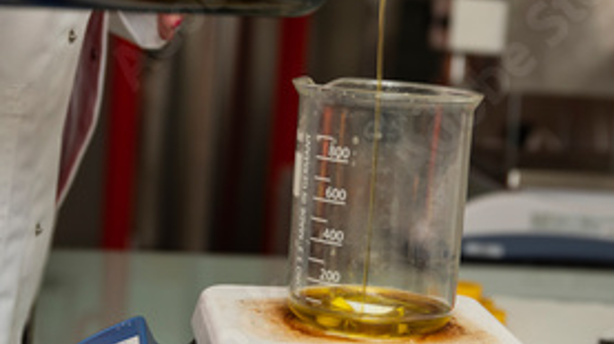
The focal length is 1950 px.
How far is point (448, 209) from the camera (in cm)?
120.2
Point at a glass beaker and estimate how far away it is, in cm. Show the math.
Position in the image: (377, 205)
Opposite edges: (366, 336), (391, 81)
Size in the image = sqrt((391 - 366)^2 + (336 - 81)^2) = 256 px
Actual size ≈ 15.6 cm
Depth = focal length * actual size / size in the image = 1950 * 15.6 / 256 = 118.8 cm
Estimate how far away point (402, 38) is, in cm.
333.5
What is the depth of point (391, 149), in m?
1.18
